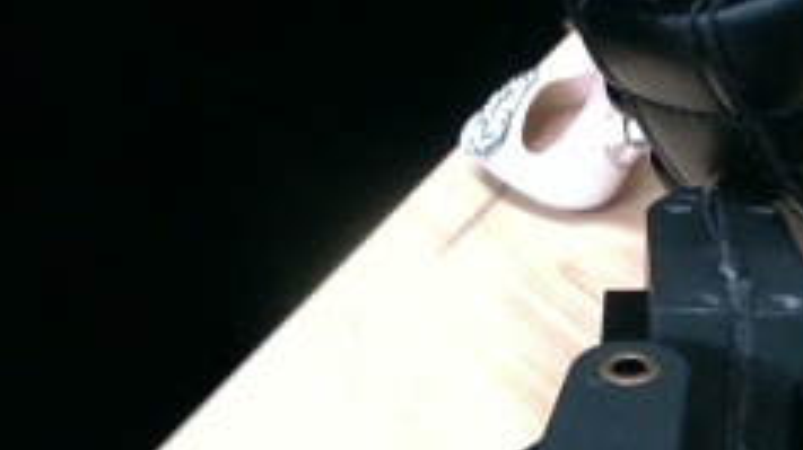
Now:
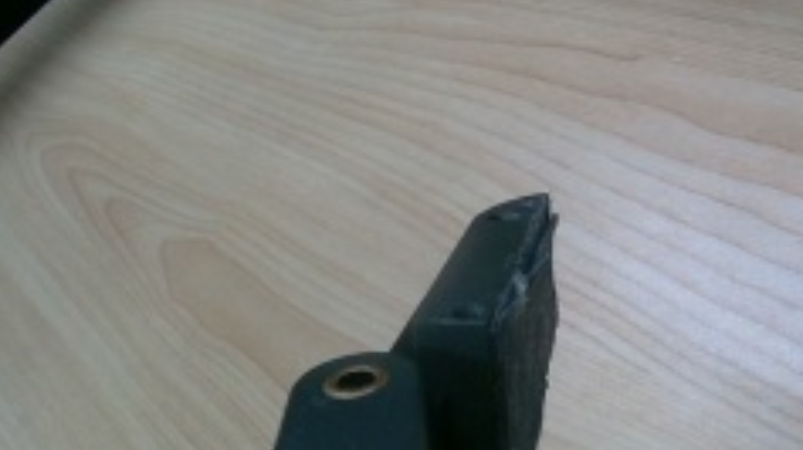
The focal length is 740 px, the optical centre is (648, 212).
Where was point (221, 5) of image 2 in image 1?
out of view
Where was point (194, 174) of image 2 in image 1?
out of view
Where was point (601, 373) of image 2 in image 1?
out of view
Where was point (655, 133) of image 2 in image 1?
out of view
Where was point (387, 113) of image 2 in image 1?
out of view
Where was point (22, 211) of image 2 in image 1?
out of view
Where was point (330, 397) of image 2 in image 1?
on the gripper
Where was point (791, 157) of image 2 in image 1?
out of view
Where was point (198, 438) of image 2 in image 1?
out of view
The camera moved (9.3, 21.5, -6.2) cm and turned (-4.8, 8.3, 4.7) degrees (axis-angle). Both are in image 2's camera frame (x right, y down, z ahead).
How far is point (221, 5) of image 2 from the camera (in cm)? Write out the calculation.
In image 1: out of view, so can't triangulate
Depth by eye ≈ 37.5 cm
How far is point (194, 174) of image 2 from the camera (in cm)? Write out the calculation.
In image 1: out of view, so can't triangulate
Depth by eye ≈ 29.6 cm
